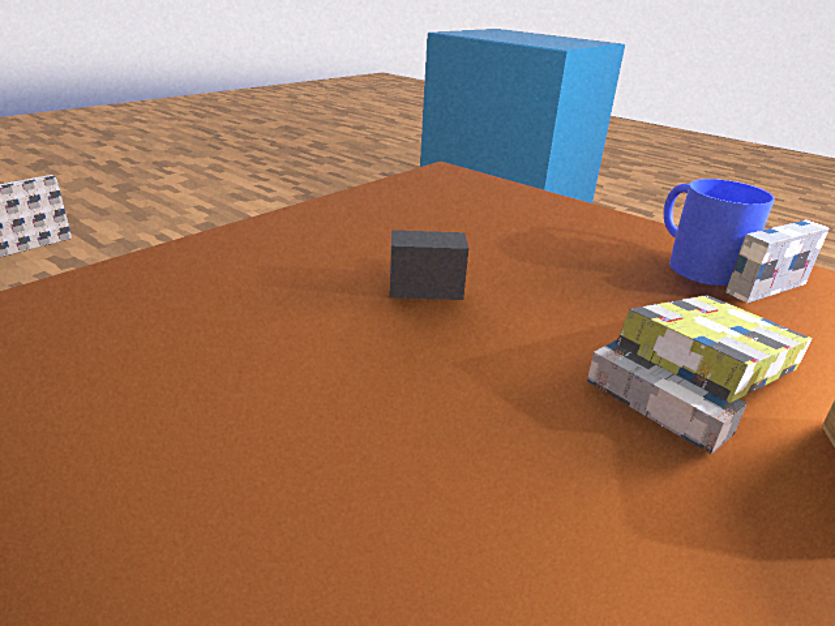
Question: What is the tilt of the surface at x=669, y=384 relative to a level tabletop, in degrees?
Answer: 1

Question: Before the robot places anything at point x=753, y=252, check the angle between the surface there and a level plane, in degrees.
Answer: 90

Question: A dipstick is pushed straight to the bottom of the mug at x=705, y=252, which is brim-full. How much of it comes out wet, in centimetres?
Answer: 9

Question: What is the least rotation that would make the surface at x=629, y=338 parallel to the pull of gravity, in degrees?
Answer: 13

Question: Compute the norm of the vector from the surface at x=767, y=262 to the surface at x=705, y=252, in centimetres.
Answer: 6

